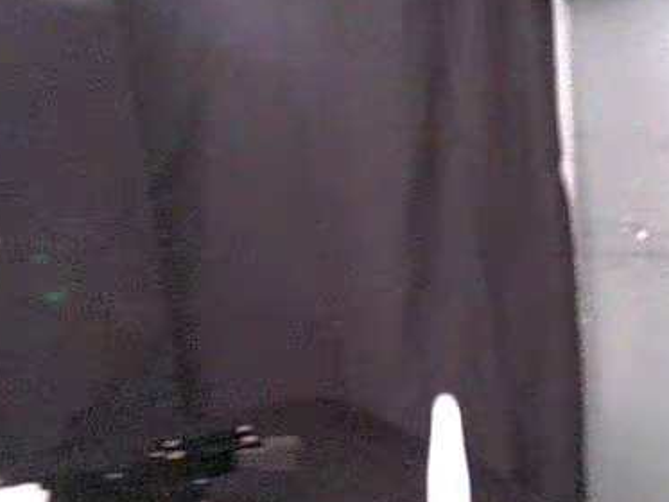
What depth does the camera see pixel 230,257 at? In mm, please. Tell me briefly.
Measured from the camera, pixel 230,257 is 815 mm away.

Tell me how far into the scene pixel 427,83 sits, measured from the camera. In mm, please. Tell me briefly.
In camera coordinates, pixel 427,83 has a depth of 833 mm.

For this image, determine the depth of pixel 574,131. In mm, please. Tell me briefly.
Measured from the camera, pixel 574,131 is 842 mm away.

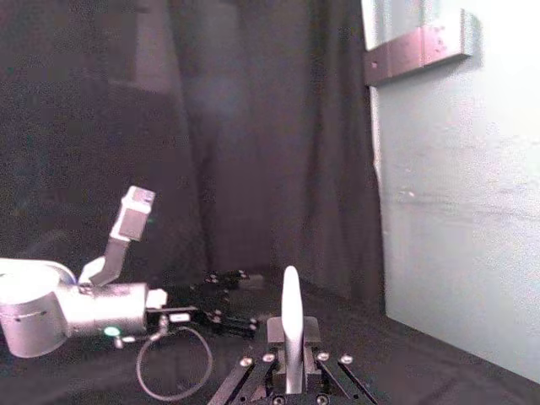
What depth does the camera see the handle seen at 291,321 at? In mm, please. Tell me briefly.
Measured from the camera, the handle seen at 291,321 is 165 mm away.

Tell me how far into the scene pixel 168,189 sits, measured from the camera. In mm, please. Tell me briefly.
In camera coordinates, pixel 168,189 has a depth of 810 mm.

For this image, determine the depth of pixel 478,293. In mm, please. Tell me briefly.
Measured from the camera, pixel 478,293 is 724 mm away.

